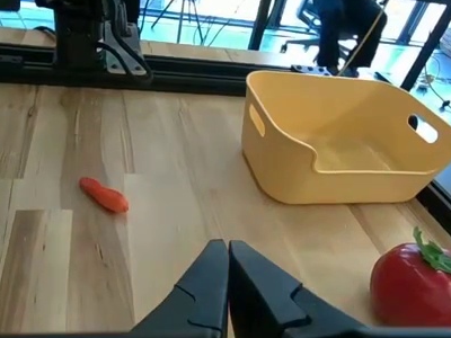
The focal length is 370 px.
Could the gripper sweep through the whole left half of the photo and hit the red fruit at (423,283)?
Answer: no
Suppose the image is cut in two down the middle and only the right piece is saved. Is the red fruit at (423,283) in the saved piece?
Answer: yes
